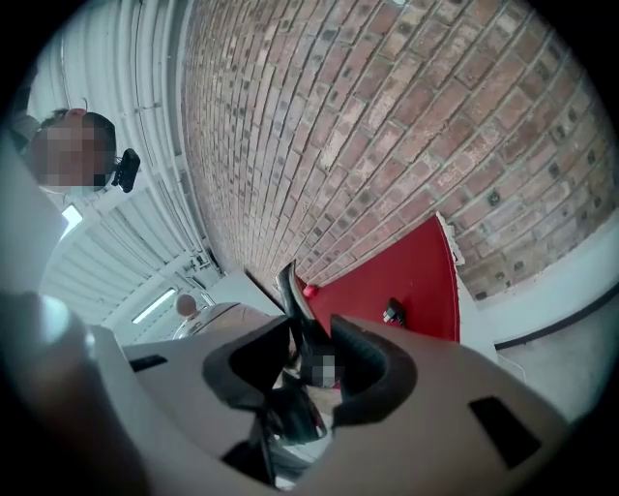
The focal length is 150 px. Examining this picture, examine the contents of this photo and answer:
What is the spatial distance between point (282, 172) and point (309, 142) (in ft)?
0.585

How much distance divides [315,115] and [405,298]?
52.7 centimetres

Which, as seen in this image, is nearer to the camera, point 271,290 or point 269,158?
point 269,158

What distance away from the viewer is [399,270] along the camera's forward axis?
323 mm

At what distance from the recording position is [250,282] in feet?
5.369

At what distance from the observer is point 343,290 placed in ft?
1.821

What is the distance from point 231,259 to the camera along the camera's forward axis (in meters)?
1.957

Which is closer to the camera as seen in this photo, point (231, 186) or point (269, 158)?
point (269, 158)

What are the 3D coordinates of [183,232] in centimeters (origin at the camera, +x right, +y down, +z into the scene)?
(-183.6, -19.6, 175.1)

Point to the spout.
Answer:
[294,300]

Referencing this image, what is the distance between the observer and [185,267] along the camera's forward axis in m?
2.646

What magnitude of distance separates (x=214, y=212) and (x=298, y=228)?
115.4 centimetres

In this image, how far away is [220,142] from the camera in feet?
2.188

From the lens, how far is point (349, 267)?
64.1 cm

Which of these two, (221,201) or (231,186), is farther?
(221,201)

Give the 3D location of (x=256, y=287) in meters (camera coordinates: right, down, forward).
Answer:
(-0.612, 0.481, 1.633)

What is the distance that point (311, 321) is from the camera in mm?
101

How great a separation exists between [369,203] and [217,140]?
3.011 feet
